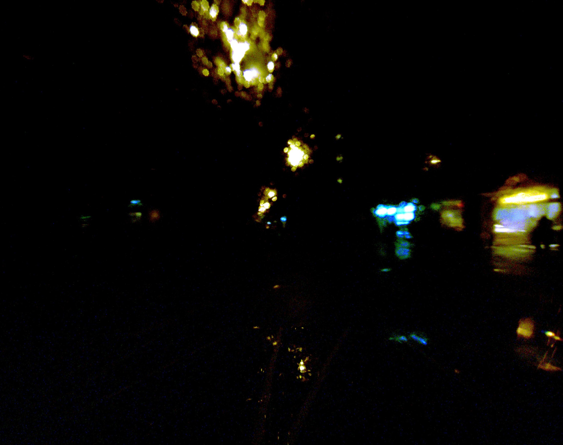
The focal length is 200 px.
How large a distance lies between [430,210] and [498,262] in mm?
7467

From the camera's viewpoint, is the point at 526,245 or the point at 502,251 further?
the point at 502,251

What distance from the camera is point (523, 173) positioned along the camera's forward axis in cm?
962

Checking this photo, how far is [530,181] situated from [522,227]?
13.4 feet

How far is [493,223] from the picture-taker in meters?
11.3

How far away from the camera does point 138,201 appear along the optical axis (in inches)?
607

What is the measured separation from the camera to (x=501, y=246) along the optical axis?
1090 centimetres

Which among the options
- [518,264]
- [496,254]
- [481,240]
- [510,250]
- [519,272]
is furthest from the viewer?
[481,240]

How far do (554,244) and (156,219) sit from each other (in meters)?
22.8

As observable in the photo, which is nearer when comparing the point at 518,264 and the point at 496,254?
the point at 518,264

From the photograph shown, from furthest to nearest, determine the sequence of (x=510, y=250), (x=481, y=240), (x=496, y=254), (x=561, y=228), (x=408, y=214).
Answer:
(x=408, y=214)
(x=481, y=240)
(x=510, y=250)
(x=496, y=254)
(x=561, y=228)

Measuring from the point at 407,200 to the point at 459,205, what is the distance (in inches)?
179

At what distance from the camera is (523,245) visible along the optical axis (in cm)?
1011

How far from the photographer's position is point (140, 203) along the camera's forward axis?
15606 millimetres

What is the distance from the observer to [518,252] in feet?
31.7

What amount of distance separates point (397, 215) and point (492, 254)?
8679mm

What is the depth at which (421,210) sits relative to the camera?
15.3 metres

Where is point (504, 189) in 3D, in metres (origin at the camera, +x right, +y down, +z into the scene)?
(10.28, -1.50, 9.29)

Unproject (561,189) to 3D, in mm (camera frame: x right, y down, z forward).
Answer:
(11586, -1375, 8341)

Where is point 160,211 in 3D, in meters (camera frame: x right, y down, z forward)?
(-9.80, -0.90, 16.13)

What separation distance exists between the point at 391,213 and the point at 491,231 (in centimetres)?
704

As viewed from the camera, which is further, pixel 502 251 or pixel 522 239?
pixel 522 239

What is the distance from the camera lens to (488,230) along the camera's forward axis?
11.2 meters
